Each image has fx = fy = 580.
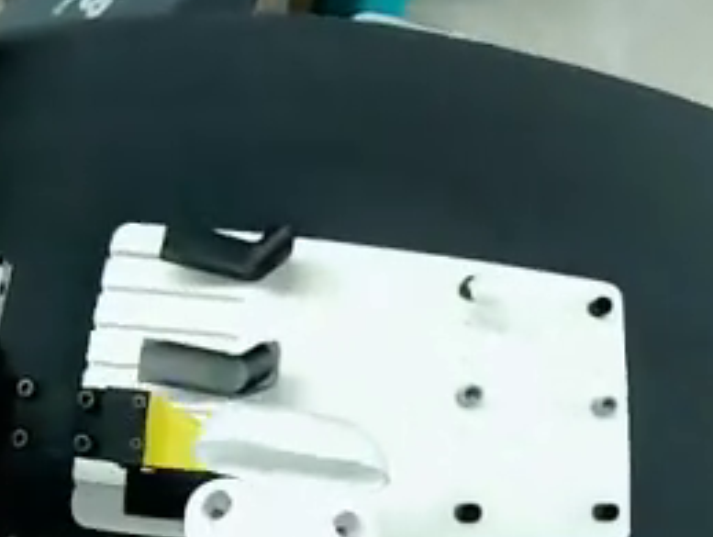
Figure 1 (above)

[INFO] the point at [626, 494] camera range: 28.1 cm
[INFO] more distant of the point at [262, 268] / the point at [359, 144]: The point at [359, 144]
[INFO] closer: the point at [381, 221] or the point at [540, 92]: The point at [381, 221]
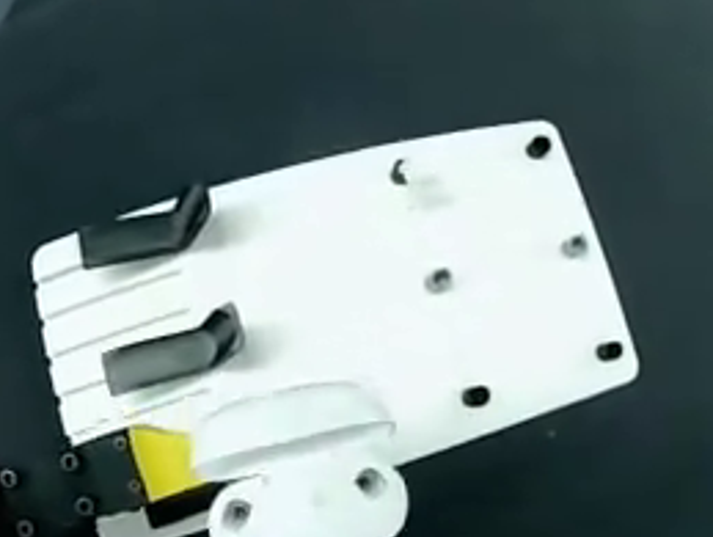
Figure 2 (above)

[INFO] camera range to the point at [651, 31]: 37.0 cm
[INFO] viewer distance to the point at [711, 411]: 29.8 cm
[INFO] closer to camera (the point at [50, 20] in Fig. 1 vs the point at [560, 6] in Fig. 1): The point at [50, 20] in Fig. 1
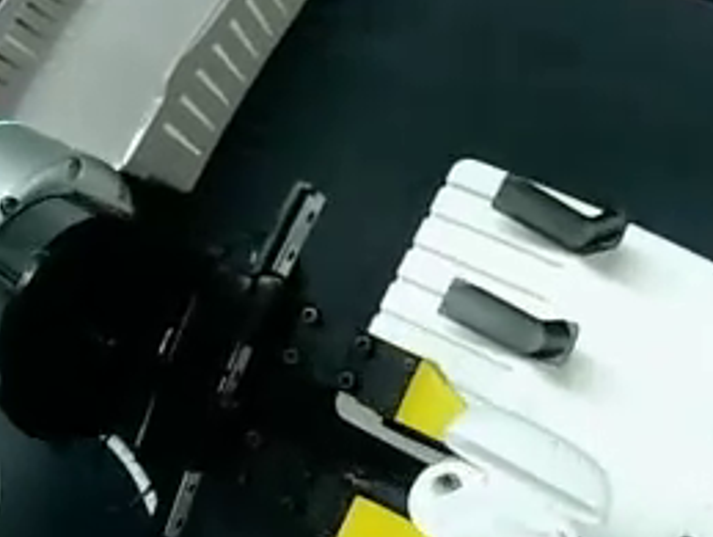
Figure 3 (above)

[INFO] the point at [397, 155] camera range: 34.9 cm
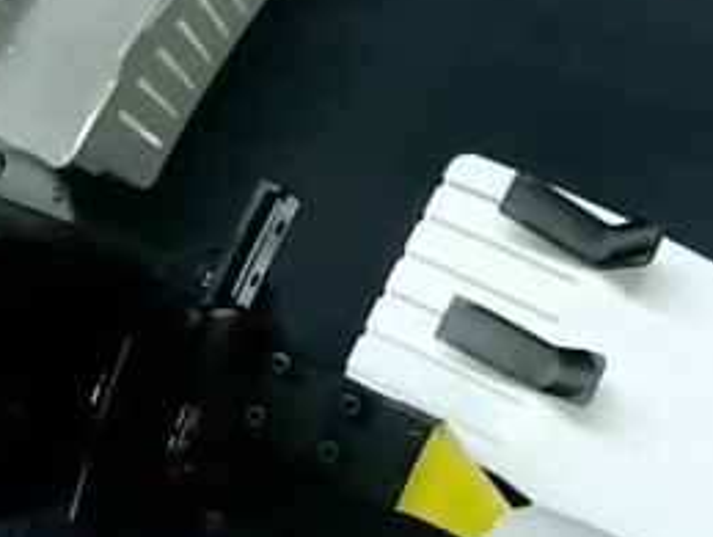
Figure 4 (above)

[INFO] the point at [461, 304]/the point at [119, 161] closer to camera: The point at [461, 304]
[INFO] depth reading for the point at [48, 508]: 12.8 cm
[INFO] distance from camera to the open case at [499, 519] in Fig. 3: 13.9 cm
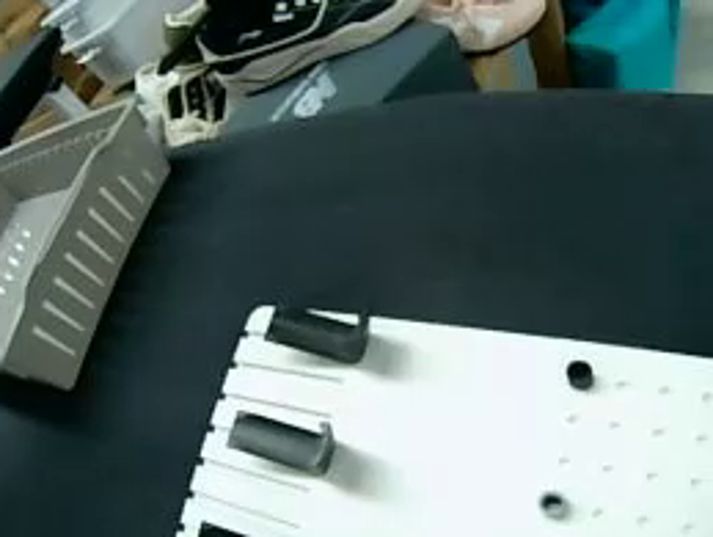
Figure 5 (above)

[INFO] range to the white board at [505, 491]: 23.5 cm
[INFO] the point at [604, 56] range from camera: 101.5 cm
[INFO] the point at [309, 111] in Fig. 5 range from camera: 68.8 cm
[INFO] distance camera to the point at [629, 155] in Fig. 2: 33.5 cm
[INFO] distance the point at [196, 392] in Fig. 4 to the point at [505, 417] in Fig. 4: 14.8 cm
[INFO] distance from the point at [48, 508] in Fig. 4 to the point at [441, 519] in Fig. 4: 10.2 cm
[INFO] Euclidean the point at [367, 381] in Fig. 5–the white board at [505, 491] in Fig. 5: 9.3 cm
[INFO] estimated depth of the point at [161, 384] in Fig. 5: 37.4 cm
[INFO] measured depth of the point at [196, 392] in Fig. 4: 13.8 cm
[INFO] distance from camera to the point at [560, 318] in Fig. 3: 28.0 cm
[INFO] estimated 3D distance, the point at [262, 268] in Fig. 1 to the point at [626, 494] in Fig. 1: 23.2 cm
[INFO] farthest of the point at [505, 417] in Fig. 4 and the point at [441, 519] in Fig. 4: The point at [505, 417] in Fig. 4
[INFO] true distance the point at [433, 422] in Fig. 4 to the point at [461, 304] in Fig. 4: 11.5 cm
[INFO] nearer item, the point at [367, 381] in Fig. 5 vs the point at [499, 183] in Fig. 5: The point at [367, 381] in Fig. 5
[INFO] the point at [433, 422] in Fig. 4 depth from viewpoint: 12.1 cm
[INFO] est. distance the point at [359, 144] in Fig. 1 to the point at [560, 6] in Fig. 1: 155.9 cm
